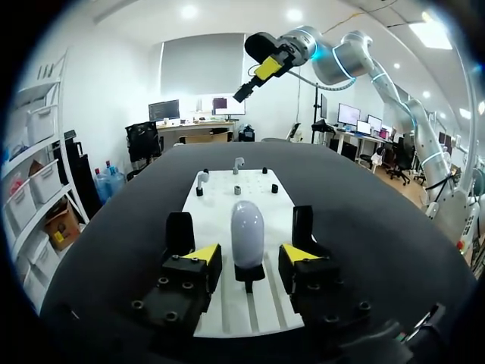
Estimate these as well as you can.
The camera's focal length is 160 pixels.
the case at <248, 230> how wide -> Roughly 22 millimeters
